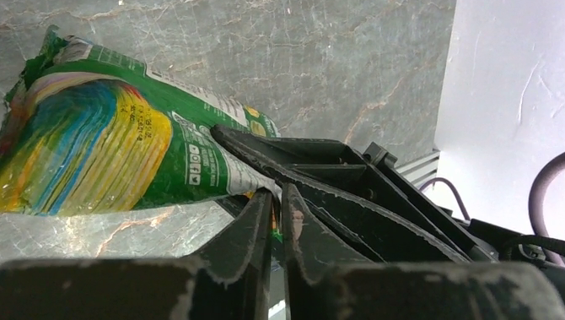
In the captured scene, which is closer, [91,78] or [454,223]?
[91,78]

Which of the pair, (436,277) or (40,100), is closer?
(436,277)

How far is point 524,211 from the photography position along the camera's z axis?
0.685m

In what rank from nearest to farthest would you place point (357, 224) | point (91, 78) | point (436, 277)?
point (436, 277), point (91, 78), point (357, 224)

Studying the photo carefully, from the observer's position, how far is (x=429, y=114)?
0.698 meters

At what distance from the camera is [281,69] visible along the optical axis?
36.7 centimetres

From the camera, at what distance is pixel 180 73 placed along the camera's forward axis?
284mm

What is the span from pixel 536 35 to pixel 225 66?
1.957 ft

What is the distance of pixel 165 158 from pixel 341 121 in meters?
0.364

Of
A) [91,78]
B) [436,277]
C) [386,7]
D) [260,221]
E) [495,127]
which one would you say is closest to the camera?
[436,277]

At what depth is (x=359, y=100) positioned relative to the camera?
493mm

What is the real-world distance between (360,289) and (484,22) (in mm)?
784

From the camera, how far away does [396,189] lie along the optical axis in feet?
0.596

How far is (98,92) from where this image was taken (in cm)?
12.6

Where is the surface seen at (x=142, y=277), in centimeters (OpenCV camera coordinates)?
(-1.3, 1.1, 3.3)

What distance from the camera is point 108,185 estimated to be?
11.9 cm

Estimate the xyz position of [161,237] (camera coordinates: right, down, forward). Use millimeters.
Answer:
(-103, 65, 310)

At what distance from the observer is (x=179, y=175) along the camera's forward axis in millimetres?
135

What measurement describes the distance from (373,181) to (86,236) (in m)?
0.207

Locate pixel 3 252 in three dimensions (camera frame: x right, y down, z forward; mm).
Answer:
(-173, 57, 226)

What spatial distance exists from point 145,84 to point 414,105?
563 mm

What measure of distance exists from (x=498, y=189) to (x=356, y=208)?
0.678m

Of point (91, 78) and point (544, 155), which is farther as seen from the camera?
point (544, 155)
